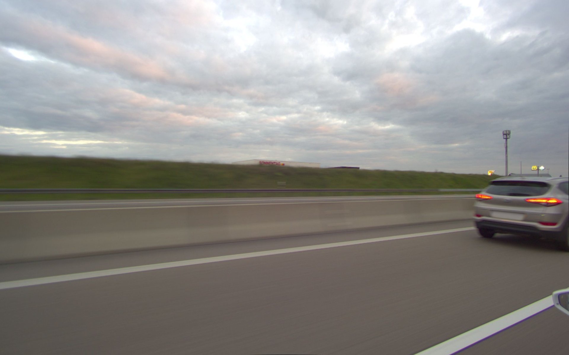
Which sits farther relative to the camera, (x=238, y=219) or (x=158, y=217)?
(x=238, y=219)

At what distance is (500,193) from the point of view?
537cm

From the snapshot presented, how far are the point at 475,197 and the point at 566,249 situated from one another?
3.42 m

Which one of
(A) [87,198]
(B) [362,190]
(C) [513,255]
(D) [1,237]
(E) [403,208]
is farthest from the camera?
(B) [362,190]

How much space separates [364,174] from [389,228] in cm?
3441

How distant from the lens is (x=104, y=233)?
5467 millimetres

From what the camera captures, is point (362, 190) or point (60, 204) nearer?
point (60, 204)

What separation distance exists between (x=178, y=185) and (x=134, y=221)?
22.6 m

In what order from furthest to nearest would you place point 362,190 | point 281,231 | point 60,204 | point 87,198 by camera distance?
1. point 362,190
2. point 87,198
3. point 60,204
4. point 281,231

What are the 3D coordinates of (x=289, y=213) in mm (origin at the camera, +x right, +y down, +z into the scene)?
(71, 846, 7549)

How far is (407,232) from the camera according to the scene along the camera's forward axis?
829 centimetres

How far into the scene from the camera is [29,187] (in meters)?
21.7

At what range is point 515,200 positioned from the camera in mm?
5440

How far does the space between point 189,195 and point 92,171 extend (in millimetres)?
8336

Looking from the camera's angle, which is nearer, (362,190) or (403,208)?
(403,208)

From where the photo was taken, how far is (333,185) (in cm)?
3665

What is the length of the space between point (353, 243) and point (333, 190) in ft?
80.5

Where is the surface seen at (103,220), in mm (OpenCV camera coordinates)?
(-3462, 736, 5511)

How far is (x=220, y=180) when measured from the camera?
30.1 meters

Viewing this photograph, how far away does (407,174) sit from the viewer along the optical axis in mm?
47334

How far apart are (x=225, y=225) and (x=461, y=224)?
15.8 feet

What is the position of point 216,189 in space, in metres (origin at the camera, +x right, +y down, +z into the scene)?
(-5.96, 0.82, 24.68)

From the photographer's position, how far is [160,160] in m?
29.9
